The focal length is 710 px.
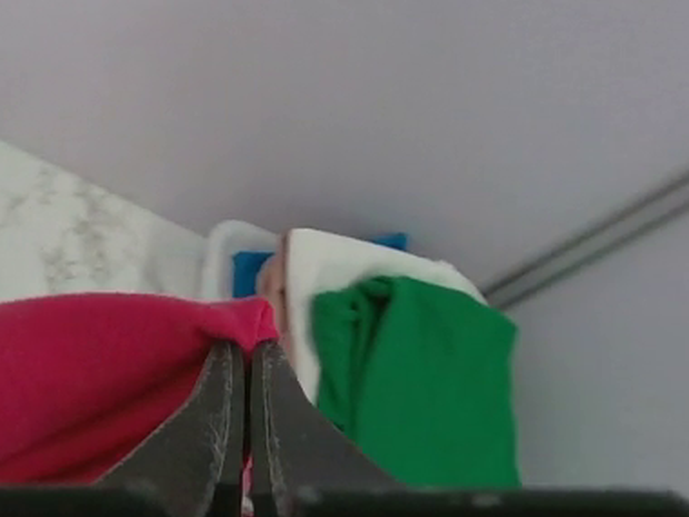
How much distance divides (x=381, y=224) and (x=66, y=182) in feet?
1.001

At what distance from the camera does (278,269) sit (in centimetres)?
57.2

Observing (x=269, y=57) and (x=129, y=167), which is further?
(x=129, y=167)

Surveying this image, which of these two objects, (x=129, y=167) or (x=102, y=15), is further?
(x=129, y=167)

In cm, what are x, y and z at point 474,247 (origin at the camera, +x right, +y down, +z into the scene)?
(13.0, -1.1, 74.3)

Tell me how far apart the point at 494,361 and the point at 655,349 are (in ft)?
0.438

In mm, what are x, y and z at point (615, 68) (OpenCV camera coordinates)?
(207, -147, 572)

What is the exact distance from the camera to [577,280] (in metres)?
0.728

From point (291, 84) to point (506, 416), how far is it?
35.7 cm

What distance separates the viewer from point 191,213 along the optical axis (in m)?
0.689

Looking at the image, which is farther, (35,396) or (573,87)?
(573,87)

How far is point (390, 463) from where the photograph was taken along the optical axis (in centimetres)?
54.9

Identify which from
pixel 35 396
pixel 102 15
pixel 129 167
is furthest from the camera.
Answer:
pixel 129 167

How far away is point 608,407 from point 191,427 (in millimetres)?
621

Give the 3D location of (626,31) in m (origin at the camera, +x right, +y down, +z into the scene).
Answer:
(0.206, -0.167, 0.546)

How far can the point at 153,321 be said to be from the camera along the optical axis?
0.143 metres

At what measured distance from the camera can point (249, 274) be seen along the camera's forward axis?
60.0 centimetres

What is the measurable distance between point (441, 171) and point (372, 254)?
0.371 ft

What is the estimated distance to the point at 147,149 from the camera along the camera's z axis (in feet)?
2.038

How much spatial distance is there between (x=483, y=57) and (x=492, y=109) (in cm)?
5.4

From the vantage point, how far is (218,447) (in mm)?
87

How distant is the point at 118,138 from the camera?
0.610m

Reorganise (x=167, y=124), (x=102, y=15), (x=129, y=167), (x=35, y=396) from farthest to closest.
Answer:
1. (x=129, y=167)
2. (x=167, y=124)
3. (x=102, y=15)
4. (x=35, y=396)
